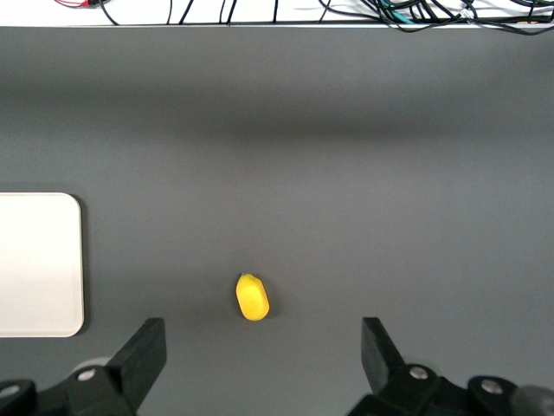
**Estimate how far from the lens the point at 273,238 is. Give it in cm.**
60 cm.

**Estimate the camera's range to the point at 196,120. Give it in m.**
0.60 m.

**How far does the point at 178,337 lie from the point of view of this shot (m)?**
0.62 m.

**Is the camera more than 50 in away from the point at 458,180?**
No.

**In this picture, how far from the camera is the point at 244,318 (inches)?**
24 in.

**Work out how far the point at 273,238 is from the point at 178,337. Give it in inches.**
10 in.

